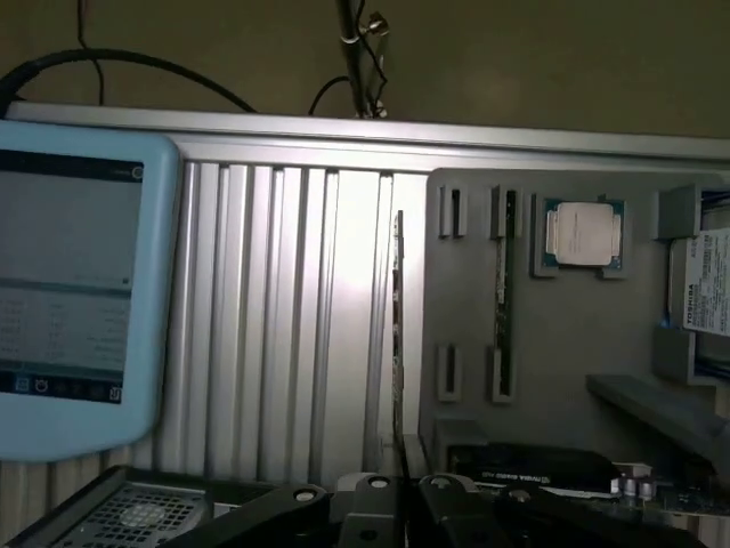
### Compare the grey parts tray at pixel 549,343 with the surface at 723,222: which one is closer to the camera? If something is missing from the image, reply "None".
the surface at 723,222

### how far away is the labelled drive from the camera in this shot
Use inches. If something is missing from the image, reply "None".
11 inches

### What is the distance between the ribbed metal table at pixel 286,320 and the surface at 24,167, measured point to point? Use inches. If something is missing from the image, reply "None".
8 inches

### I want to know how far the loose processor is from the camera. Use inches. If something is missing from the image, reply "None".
12 inches

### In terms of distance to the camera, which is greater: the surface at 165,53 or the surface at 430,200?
the surface at 165,53

